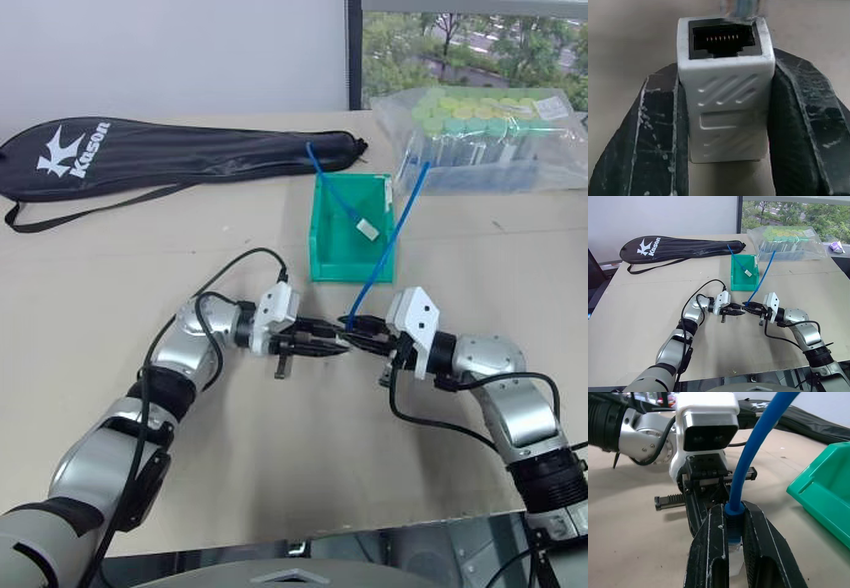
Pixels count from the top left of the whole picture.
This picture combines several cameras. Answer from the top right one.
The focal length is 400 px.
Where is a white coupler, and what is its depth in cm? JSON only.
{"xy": [725, 88], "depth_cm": 8.4}
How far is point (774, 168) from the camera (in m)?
0.080
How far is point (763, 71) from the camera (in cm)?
8.2
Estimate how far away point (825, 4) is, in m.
0.146
